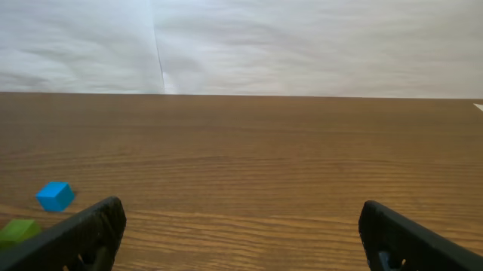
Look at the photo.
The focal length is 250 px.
L/R of the green cube seen at <20, 229> w.r.t. gripper: left
the green cube seen at <20, 229> offset above or below gripper aim (wrist camera) (metres; positive means up): -0.140
the blue cube seen at <56, 194> side relative to gripper (left/right): left
the green cube seen at <20, 229> depth (from camera) (metres): 0.266
viewer distance to the blue cube seen at <56, 194> (metres): 0.313
